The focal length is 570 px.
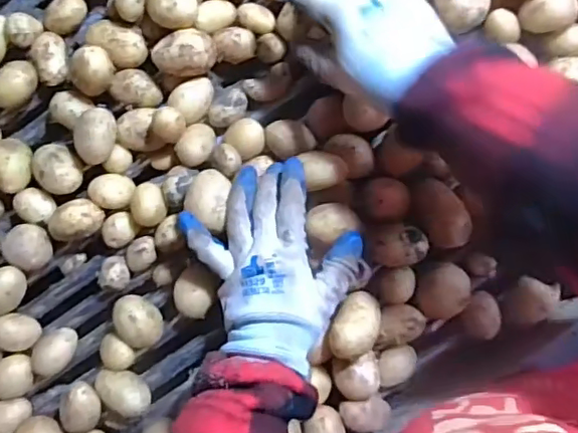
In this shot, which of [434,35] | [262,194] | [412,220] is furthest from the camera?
[412,220]

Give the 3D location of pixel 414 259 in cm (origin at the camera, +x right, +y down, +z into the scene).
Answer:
(10.6, 3.6, 52.3)

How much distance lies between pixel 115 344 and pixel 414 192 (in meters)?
0.317

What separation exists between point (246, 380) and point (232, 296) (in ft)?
0.273

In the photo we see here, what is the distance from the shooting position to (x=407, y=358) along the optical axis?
54.7 cm

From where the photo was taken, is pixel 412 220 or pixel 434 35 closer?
pixel 434 35

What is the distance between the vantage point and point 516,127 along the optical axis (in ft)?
1.172

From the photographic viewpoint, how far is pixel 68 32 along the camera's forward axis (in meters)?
0.542

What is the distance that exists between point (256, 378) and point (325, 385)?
11.8 centimetres

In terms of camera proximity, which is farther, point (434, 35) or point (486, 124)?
point (434, 35)

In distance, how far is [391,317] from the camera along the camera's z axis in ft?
1.756

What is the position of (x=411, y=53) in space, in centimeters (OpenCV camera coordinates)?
(8.4, -11.5, 40.5)

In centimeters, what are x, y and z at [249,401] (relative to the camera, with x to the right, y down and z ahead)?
(-3.1, 13.2, 42.4)

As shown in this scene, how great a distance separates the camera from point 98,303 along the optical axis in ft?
1.871

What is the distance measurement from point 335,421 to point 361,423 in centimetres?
2.3

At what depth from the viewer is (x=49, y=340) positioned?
54.5 cm

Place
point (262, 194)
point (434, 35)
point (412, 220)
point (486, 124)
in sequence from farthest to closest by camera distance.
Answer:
point (412, 220)
point (262, 194)
point (434, 35)
point (486, 124)

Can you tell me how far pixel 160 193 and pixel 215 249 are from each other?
0.086 meters

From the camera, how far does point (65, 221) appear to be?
51.8cm

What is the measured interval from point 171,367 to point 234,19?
349 millimetres

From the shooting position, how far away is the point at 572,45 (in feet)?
1.746

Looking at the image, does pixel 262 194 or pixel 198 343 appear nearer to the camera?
pixel 262 194

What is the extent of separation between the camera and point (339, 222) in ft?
1.624
